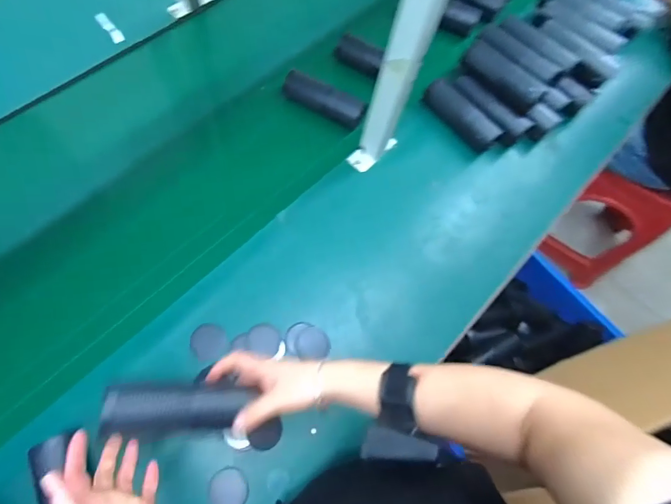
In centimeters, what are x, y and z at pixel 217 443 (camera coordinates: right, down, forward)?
(-16.2, 25.8, 54.4)

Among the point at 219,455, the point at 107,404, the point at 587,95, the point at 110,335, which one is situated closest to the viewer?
the point at 107,404

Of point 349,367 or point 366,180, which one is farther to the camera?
point 366,180

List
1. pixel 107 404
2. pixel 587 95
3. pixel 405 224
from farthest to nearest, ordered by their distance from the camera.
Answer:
1. pixel 587 95
2. pixel 405 224
3. pixel 107 404

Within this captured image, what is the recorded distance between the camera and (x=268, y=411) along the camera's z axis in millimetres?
433

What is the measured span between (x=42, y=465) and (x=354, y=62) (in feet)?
2.713

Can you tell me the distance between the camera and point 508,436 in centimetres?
36.2

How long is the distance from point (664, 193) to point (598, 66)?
0.553 metres

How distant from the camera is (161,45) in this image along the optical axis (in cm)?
85.8

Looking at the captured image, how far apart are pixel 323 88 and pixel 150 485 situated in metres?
0.657

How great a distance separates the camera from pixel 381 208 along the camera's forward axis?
2.348ft

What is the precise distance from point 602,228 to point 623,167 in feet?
1.845

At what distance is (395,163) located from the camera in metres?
0.757

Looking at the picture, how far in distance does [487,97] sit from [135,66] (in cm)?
79.4

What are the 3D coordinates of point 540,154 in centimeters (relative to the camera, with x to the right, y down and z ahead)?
(39.4, -19.2, 80.2)

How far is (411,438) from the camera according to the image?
39.9 cm

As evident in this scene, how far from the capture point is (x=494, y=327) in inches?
44.01

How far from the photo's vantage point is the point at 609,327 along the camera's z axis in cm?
109.2

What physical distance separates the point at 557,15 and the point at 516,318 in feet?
2.334

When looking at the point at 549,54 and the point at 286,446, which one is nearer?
the point at 286,446

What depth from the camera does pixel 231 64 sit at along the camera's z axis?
3.069 ft

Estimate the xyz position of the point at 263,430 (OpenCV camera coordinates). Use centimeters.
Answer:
(-10.2, 24.4, 55.6)

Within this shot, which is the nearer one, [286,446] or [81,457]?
[81,457]
